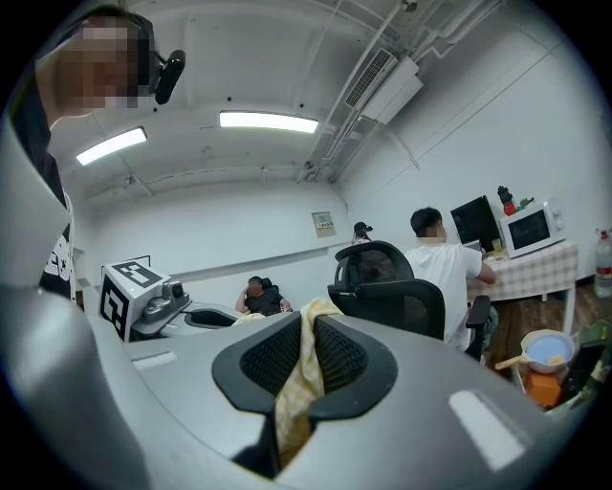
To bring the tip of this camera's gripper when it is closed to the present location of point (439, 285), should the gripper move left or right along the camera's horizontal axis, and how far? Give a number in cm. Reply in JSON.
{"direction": "right", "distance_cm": 63.2}

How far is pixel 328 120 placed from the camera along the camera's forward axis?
173.4 centimetres

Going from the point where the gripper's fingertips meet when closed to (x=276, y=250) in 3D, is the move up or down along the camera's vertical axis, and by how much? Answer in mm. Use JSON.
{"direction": "down", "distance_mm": 115}

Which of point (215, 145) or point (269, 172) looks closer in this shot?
point (215, 145)

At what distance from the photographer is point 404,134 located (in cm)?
168.4

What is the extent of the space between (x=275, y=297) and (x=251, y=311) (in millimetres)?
416

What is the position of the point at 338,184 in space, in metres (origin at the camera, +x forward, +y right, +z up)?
(3.361, 0.774, 1.392)

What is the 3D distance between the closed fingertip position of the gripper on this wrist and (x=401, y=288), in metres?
0.320

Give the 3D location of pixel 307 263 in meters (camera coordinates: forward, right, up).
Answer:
(2.749, 0.001, -0.436)

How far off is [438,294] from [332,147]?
2.877 m

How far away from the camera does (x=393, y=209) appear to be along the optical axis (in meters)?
2.234

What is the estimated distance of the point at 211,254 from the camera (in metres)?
2.200

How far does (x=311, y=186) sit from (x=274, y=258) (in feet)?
6.031

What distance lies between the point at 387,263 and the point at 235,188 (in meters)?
2.991

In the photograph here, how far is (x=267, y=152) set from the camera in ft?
8.003

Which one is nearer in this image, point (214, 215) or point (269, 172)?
point (214, 215)

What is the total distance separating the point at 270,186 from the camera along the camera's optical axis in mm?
2875

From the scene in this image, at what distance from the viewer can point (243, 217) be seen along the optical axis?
2526 mm

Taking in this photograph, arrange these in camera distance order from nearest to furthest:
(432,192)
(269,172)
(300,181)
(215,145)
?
(432,192) → (215,145) → (269,172) → (300,181)

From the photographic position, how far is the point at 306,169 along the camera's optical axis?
2517 millimetres

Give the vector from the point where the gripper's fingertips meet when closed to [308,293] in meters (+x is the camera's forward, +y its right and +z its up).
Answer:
(2.497, 0.026, -0.925)

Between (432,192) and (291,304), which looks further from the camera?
(291,304)

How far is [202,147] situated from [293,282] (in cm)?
286.2

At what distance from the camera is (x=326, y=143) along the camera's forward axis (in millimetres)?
2510

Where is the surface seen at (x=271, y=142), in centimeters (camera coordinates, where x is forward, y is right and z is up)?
(225.4, -65.0, 177.2)

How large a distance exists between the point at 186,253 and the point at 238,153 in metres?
1.986

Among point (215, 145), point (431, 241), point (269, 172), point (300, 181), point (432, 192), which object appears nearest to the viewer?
point (431, 241)
